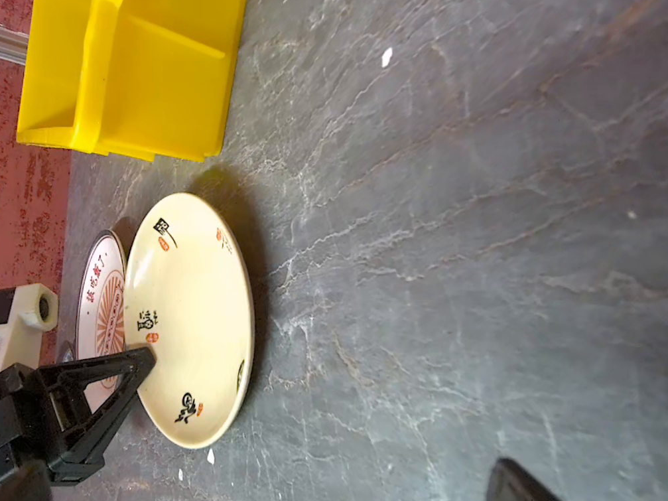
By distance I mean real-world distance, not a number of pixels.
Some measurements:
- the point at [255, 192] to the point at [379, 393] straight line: 13.5 centimeters
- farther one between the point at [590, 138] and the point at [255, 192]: the point at [255, 192]
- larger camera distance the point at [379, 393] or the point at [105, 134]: the point at [105, 134]
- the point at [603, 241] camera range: 13.9 centimeters
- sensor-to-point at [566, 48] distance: 15.0 centimeters
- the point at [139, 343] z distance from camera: 34.7 centimeters
